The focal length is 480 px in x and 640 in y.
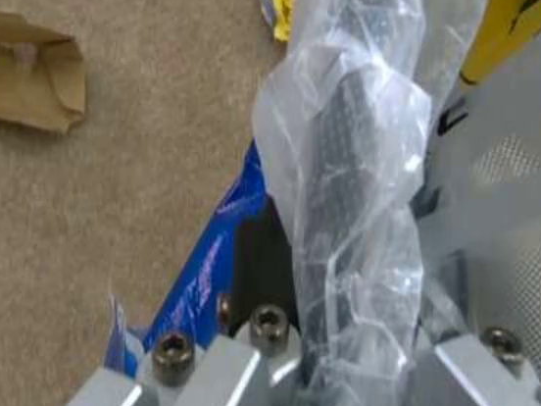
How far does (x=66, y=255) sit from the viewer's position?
1.283ft

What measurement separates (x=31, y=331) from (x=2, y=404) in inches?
1.75

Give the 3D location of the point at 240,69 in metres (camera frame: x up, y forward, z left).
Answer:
(0.100, 0.475, 0.030)

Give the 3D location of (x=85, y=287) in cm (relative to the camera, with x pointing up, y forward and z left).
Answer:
(-5.2, 38.8, 15.2)

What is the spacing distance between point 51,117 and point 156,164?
0.094 m

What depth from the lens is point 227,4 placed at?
1.615 feet

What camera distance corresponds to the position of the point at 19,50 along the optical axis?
416mm

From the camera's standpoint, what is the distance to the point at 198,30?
1.562 feet

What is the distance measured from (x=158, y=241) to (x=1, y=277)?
0.413ft

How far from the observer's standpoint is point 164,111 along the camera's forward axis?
44.5 centimetres

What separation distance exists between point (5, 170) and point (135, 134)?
0.366ft

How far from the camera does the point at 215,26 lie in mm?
482

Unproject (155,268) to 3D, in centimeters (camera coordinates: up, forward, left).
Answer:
(-4.2, 40.5, 9.8)

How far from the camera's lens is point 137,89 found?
44.5 centimetres

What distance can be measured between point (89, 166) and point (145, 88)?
7.7cm

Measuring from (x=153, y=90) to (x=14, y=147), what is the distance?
0.127 meters

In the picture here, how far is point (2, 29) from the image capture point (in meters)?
0.385

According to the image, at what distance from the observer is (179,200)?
426mm
